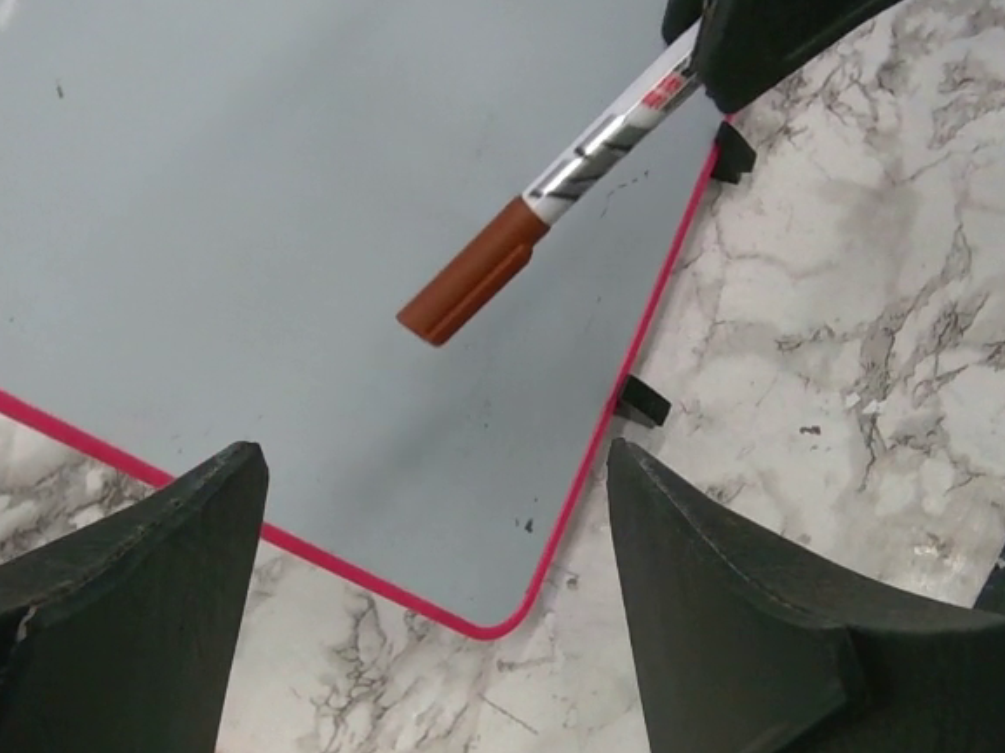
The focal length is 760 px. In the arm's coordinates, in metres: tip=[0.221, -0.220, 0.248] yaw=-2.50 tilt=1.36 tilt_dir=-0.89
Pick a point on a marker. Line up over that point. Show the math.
Marker: at (492, 258)
Going straight down, the gripper lands at: (555, 633)
Offset right in the picture ≈ 0.013 m (as if seen from straight overhead; perspective puts the point's pixel left of the landing spot)
Offset up in the picture ≈ 0.045 m
Picture right, in the arm's axes = (cos(yaw), sin(yaw)) = (cos(-2.50), sin(-2.50)) = (-0.801, -0.598)
Picture up, in the arm's axes = (-sin(yaw), cos(yaw)) = (0.598, -0.801)
Move = offset right × picture right + offset up × picture up = 0.013 × (-0.801, -0.598) + 0.045 × (0.598, -0.801) = (0.016, -0.044) m
New position = tip + move = (0.221, -0.220) + (0.016, -0.044) = (0.237, -0.264) m
Distance to move = √(0.016² + (-0.044)²) = 0.047 m
Lined up to begin with (within 0.02 m)? 0.047 ≥ 0.02, so no
